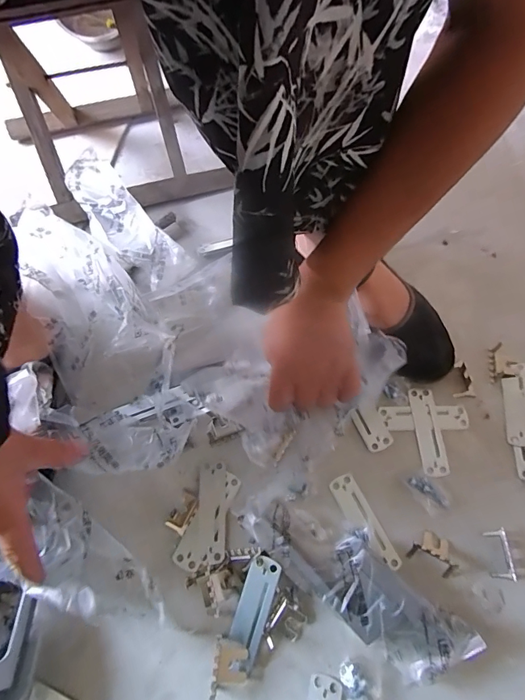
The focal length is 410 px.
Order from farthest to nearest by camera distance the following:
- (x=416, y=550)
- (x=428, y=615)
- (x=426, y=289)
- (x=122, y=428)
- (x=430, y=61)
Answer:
(x=426, y=289) → (x=122, y=428) → (x=416, y=550) → (x=428, y=615) → (x=430, y=61)

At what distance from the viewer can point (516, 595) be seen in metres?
0.367

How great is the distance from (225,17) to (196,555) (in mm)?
406

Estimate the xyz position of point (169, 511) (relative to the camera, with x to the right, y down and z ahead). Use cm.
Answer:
(-9.4, 16.2, 40.7)

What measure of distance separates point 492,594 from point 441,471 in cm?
11.2

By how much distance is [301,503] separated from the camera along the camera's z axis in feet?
1.321

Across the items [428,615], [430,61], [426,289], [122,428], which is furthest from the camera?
[426,289]

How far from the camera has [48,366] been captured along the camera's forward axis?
409 mm

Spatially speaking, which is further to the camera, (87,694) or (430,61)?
(87,694)

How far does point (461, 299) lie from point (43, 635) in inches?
21.85

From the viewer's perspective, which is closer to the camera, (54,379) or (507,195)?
(54,379)

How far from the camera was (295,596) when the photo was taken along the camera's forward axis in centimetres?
36.9

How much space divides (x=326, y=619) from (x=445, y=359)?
281mm

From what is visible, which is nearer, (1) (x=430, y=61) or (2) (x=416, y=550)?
(1) (x=430, y=61)

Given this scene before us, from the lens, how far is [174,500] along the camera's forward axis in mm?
411

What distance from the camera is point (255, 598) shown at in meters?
0.358

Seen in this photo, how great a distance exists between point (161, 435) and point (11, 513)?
0.436ft

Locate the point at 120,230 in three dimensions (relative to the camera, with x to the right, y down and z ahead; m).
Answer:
(-0.181, -0.153, 0.519)

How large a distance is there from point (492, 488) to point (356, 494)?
0.446 feet

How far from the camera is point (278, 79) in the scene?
15.9 cm

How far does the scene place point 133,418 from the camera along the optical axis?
422 mm

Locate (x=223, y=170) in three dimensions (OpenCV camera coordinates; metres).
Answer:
(-0.058, -0.266, 0.603)

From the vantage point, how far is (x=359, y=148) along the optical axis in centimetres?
26.9
